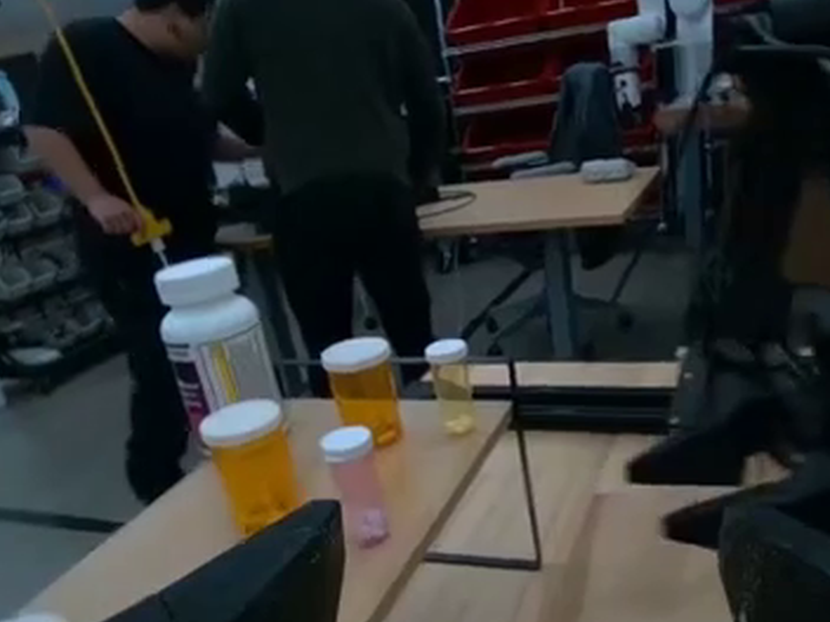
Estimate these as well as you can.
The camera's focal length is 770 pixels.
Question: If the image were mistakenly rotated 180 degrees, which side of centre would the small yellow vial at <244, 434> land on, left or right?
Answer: right

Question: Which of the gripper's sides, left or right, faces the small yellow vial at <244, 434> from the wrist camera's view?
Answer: left

